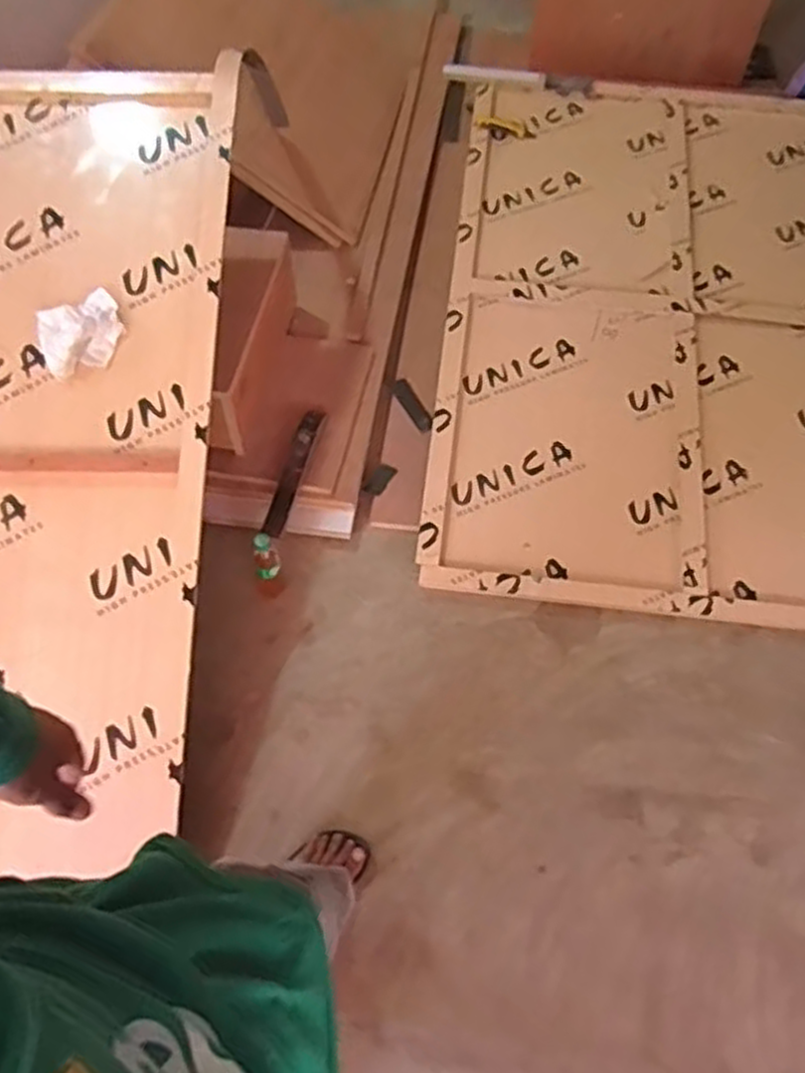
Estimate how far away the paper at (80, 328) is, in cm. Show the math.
Edges: (39, 351), (121, 320)
True size ≈ 17.0 cm
Apparent size = sqrt((121 - 39)^2 + (351 - 320)^2) = 88 px
Focal length ≈ 760 px
Distance = focal length * true size / apparent size = 760 * 17.0 / 88 = 146.8 cm
